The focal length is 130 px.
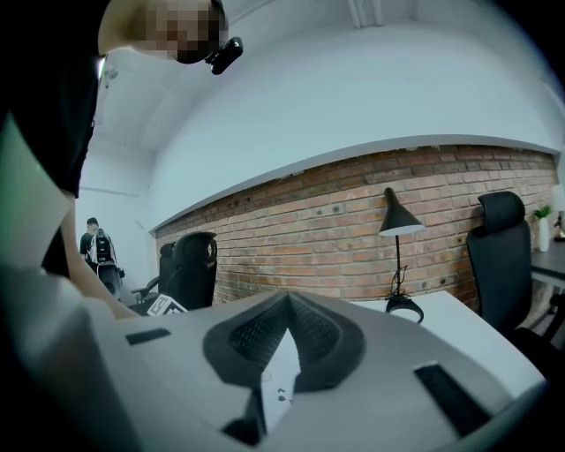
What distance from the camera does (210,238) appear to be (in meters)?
0.655

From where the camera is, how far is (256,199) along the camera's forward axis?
2.776ft

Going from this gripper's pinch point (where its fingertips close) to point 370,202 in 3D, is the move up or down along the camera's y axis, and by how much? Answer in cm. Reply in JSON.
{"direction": "up", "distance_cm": 15.4}

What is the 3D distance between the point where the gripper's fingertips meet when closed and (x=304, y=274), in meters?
0.631

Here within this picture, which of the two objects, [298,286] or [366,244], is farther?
[298,286]

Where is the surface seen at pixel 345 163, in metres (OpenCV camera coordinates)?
(0.303, -0.307, 0.613)

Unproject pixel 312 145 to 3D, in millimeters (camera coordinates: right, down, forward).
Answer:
(118, -358, 548)

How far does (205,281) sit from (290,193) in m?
0.693

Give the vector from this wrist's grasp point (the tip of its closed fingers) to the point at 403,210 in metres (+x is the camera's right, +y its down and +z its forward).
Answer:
(0.381, -0.096, 0.239)

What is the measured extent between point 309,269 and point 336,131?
2.245ft

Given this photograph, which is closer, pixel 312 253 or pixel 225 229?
pixel 312 253

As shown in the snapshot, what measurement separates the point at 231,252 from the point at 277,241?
15.75 inches

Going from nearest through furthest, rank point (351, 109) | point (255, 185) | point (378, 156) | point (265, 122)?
point (351, 109)
point (378, 156)
point (265, 122)
point (255, 185)

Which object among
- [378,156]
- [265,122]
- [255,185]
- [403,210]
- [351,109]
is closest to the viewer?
[403,210]

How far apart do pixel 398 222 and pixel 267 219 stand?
0.656m

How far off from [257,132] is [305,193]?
1.525 feet

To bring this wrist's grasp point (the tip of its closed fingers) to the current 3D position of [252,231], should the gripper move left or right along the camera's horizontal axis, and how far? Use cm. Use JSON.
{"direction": "left", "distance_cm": 21.5}

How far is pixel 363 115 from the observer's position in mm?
447

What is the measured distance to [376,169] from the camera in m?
0.548

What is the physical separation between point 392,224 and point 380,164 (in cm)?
39.2

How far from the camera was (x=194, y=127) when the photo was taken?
1.066 m

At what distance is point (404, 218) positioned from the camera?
314 mm

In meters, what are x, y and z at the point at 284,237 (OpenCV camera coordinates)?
(-0.008, 0.073, 0.748)

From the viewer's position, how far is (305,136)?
0.563 meters

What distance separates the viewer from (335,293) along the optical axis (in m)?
0.610

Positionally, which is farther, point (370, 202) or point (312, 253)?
point (312, 253)

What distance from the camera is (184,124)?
3.993 ft
